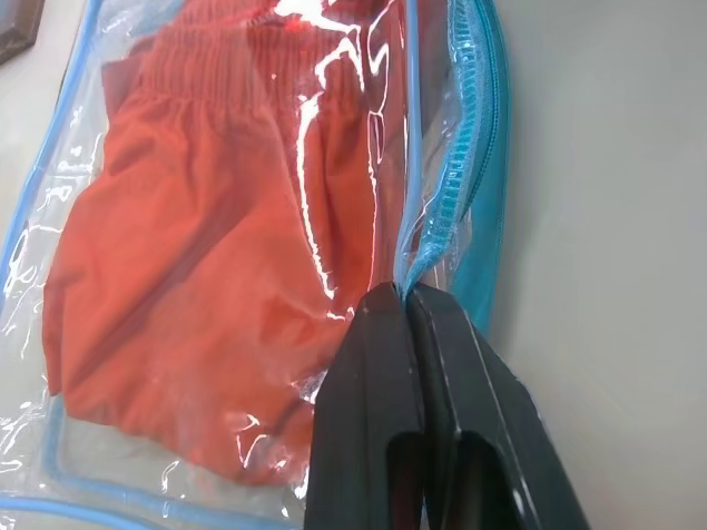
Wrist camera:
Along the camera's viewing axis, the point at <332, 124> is 13.8 cm out.
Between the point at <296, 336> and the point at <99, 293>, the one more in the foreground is the point at <296, 336>.
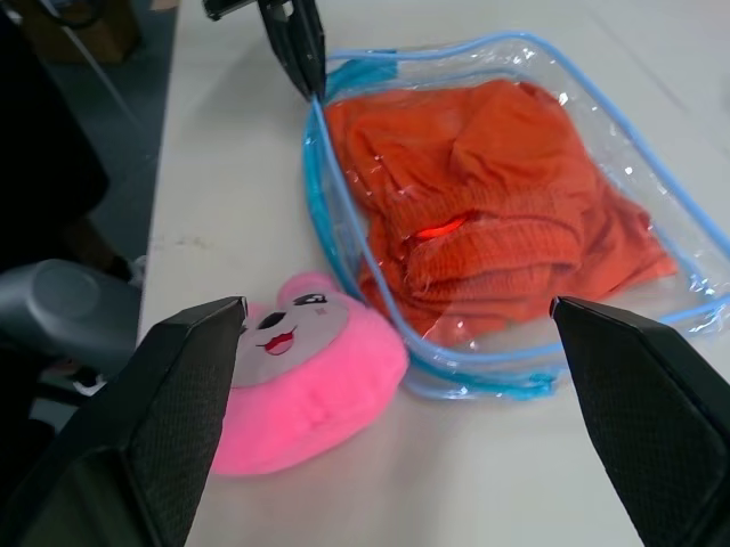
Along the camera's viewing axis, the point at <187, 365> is 7.0 cm out.
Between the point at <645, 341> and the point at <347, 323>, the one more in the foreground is the point at <645, 341>.
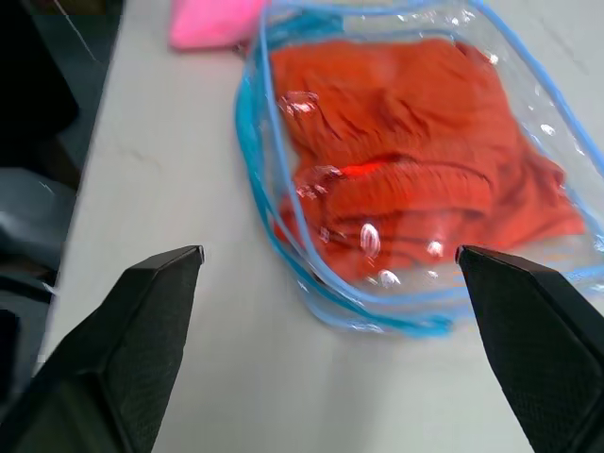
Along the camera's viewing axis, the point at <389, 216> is 19.7 cm out.
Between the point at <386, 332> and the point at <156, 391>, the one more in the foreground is the point at <156, 391>.
